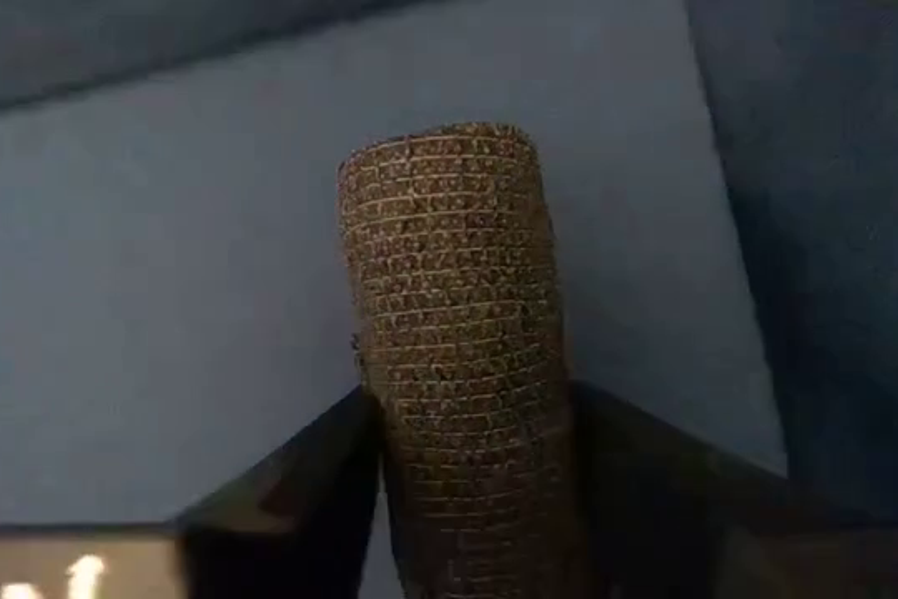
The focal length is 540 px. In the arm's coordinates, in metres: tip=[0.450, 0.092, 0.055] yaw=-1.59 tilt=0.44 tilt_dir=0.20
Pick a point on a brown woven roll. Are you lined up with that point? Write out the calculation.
Brown woven roll: at (454, 333)
Going straight down, the gripper lands at: (468, 398)
Gap right in the image ≈ -0.002 m
Gap up in the image ≈ 0.013 m
Image right, in the arm's axes = (cos(yaw), sin(yaw)) = (cos(-1.59), sin(-1.59)) = (-0.019, -1.000)
Image up, in the arm's axes = (-sin(yaw), cos(yaw)) = (1.000, -0.019)
Move = gap right × image right + gap up × image up = -0.002 × (-0.019, -1.000) + 0.013 × (1.000, -0.019) = (0.013, 0.002) m
New position = tip + move = (0.450, 0.092) + (0.013, 0.002) = (0.463, 0.094) m
Length of the move = √(0.013² + 0.002²) = 0.013 m
Lined up (within 0.02 m)? 0.013 < 0.02, so yes
